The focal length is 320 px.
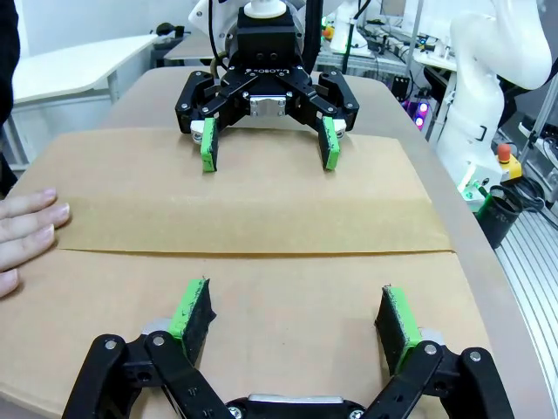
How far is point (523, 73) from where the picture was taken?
397 millimetres

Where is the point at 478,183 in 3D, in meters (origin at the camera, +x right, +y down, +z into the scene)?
(0.430, -0.065, 0.588)

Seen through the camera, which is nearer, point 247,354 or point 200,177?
point 247,354

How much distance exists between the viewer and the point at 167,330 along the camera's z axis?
0.354 ft

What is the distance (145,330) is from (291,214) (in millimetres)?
121

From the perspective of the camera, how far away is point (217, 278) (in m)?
0.165

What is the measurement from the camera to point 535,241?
0.553 m

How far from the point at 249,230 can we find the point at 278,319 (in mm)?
62

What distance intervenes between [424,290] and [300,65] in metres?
0.215

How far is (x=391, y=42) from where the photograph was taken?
1671 millimetres

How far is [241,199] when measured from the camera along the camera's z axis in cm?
21.1

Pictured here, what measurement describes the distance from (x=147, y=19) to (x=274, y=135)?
9.783 feet

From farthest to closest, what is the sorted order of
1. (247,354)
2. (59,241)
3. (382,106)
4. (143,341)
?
(382,106), (59,241), (247,354), (143,341)

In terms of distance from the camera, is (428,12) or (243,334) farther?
(428,12)

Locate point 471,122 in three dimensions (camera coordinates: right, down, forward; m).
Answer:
(0.379, -0.180, 0.527)

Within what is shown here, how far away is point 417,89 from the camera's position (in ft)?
6.279

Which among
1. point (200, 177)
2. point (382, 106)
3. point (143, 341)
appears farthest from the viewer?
point (382, 106)

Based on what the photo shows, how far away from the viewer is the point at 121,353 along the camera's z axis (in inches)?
3.55

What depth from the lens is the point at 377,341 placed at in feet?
0.460

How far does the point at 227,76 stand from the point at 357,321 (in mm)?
220

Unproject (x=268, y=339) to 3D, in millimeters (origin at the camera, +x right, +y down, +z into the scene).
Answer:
(-5, 59, 140)

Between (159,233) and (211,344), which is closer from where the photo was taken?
(211,344)

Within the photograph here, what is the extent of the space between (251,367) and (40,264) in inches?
5.76
